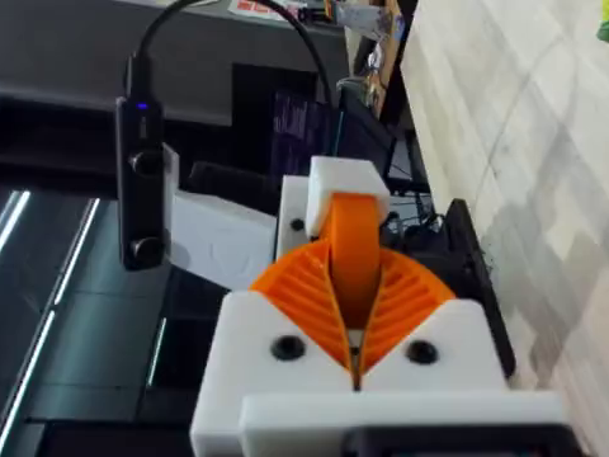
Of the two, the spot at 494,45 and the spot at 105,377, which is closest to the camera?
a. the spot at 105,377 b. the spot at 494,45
b.
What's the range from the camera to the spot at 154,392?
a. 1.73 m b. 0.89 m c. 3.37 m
c.
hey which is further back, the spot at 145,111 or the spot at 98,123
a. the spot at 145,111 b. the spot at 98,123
b.
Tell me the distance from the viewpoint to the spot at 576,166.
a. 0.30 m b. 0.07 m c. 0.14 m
a.
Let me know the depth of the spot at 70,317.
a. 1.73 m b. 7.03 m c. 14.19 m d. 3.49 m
d.
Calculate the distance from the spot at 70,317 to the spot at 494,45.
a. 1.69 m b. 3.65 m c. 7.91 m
b.
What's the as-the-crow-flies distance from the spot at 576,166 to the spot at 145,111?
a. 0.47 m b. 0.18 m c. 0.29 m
c.
